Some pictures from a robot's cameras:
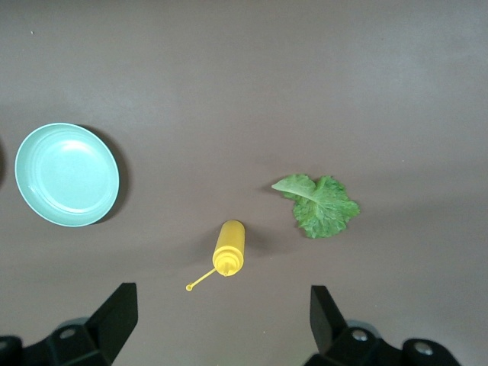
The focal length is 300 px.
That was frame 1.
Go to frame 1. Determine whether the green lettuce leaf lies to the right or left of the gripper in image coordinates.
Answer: Right.
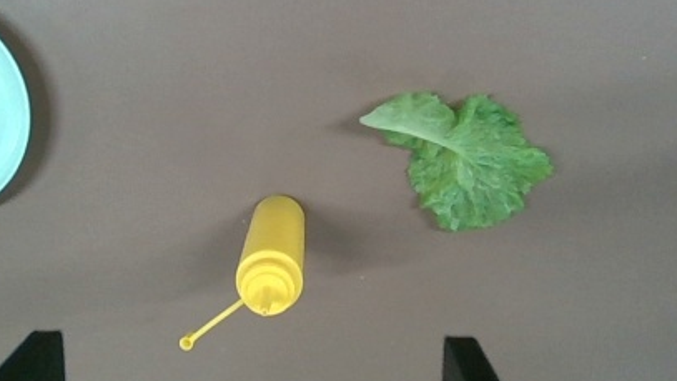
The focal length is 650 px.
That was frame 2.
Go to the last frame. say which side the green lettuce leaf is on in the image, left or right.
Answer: Right.
